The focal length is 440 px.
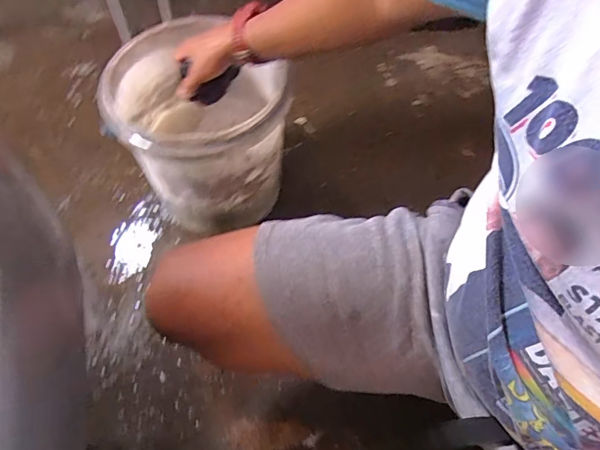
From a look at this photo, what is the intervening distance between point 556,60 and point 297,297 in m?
0.317

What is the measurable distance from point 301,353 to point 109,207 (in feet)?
2.076

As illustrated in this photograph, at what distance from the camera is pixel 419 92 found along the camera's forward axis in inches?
42.63

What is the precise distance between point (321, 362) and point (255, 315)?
0.091m

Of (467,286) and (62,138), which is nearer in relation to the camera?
(467,286)

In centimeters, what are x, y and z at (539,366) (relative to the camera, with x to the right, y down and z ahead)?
(18.9, 11.2, 35.1)

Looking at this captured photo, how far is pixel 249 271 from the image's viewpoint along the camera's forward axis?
1.577 ft

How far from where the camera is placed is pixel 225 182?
730 millimetres

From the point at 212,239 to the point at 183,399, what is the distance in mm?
347

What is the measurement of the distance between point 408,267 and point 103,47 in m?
1.156

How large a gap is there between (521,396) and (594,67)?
252 mm

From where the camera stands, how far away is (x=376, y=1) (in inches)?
17.65

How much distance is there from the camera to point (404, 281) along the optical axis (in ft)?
1.579

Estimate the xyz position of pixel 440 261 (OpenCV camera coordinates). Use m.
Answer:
(0.154, 0.040, 0.487)

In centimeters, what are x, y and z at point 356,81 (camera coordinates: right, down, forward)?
(13.9, -35.3, 109.3)

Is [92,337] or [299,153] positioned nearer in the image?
[92,337]

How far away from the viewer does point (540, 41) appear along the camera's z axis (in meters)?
0.258

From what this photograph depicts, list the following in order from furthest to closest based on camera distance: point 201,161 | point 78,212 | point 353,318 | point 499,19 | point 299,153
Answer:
point 299,153 > point 78,212 > point 201,161 > point 353,318 > point 499,19

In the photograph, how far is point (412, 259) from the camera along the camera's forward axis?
495mm

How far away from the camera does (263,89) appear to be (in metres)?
0.926

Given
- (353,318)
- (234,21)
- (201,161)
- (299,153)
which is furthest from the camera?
(299,153)

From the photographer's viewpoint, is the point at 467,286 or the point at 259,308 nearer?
the point at 467,286

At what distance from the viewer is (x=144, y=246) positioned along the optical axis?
91.4 centimetres
